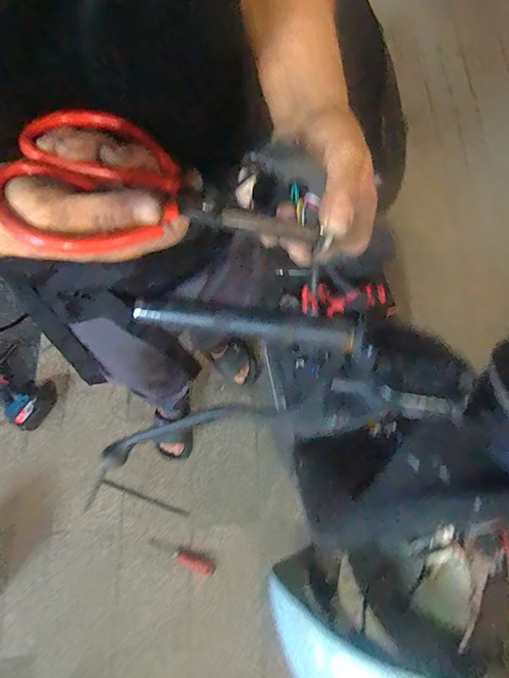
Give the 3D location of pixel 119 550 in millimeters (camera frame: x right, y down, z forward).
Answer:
(-356, 557, 1052)

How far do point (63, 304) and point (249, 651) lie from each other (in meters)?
1.060

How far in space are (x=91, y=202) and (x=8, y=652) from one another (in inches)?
48.27

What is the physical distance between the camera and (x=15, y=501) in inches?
41.96

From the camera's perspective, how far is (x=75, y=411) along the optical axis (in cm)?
116.6

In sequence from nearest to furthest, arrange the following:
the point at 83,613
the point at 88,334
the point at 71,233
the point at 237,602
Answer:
1. the point at 71,233
2. the point at 88,334
3. the point at 83,613
4. the point at 237,602

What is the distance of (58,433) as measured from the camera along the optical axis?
1.151 metres

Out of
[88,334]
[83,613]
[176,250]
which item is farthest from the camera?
[83,613]

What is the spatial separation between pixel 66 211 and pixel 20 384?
3.765 ft

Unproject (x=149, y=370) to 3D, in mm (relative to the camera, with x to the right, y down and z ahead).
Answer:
(-183, 54, 681)

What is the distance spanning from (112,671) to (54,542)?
331mm

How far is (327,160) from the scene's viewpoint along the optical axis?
24.8 centimetres

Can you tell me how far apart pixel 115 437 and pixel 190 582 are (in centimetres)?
43.8

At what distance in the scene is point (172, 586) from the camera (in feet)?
3.453

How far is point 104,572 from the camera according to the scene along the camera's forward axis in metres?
1.034

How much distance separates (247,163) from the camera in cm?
26.7

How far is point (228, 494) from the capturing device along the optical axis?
1124 millimetres

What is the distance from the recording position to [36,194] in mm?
200

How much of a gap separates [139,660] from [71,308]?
3.140 feet

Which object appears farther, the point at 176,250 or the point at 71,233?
the point at 176,250

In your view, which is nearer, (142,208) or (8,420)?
(142,208)

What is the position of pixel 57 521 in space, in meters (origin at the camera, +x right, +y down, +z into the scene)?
(-0.531, 0.489, 1.071)

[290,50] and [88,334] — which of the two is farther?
[88,334]
